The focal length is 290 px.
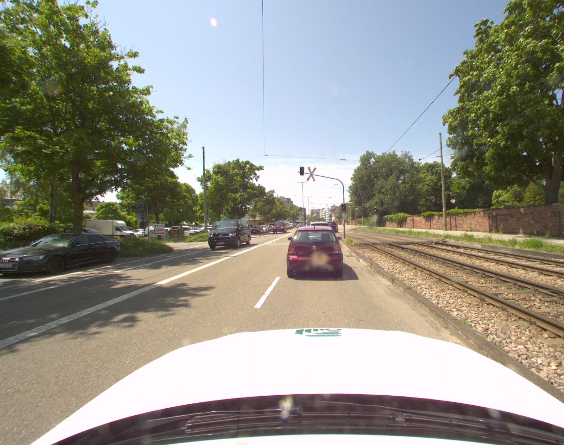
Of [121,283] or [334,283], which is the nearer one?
[334,283]

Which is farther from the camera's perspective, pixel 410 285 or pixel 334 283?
pixel 334 283

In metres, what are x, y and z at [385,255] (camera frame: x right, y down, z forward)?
(4.82, 1.49, 12.71)

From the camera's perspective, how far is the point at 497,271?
6958 millimetres

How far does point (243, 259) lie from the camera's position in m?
12.6

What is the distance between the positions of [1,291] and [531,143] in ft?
75.7

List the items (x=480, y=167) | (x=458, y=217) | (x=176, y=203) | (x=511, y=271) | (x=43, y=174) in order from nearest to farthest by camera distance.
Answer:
(x=511, y=271), (x=43, y=174), (x=480, y=167), (x=458, y=217), (x=176, y=203)

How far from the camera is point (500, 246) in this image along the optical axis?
40.7ft

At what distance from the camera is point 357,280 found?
749 centimetres

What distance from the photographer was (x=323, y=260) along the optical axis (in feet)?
24.6

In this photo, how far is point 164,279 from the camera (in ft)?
27.7

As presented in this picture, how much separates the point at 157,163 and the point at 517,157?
22558 millimetres

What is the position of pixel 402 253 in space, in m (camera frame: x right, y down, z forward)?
(5.94, 1.49, 13.45)

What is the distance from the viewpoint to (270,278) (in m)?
8.20

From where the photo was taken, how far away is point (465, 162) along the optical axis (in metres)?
22.5

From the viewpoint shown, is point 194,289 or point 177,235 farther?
point 177,235

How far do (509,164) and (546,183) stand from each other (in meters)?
2.53

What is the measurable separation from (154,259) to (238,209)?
33.7 metres

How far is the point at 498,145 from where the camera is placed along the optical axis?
50.2 ft

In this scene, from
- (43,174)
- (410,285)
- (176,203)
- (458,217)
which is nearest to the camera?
(410,285)

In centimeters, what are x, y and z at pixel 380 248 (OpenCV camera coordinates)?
(589, 153, 1646)

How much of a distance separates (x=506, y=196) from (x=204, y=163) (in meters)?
76.9

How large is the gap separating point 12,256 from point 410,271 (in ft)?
43.5
